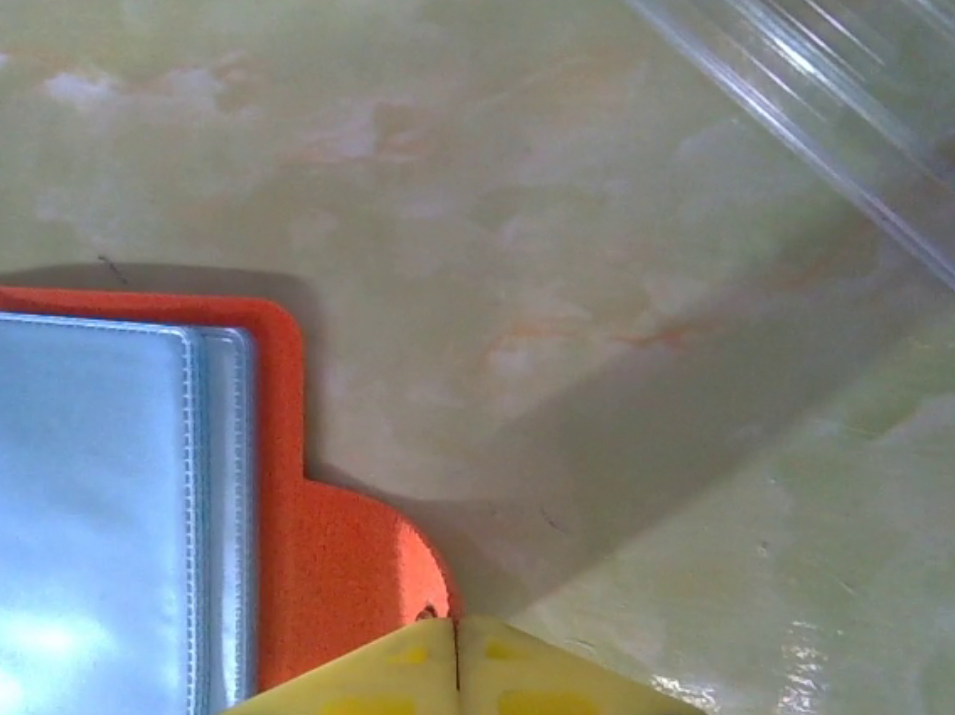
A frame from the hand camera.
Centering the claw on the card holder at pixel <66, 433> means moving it 3 inches to the left and 1 inch up.
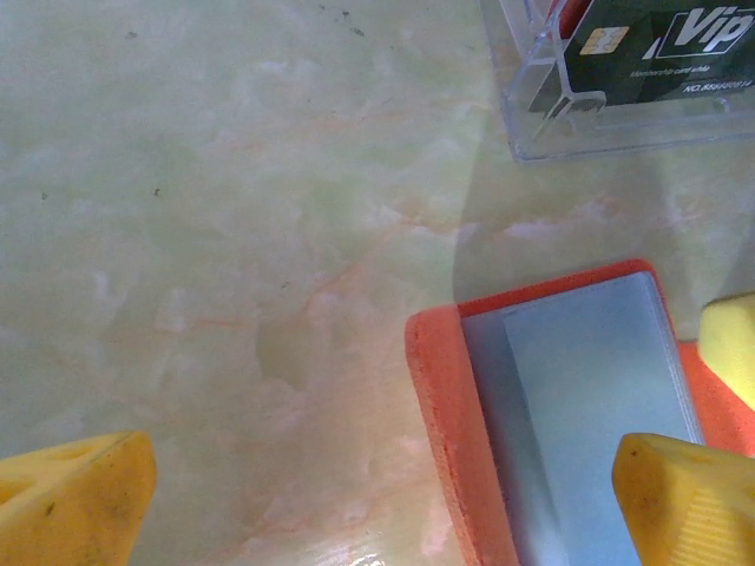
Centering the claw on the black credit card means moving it 3 inches to the right and 3 inches up.
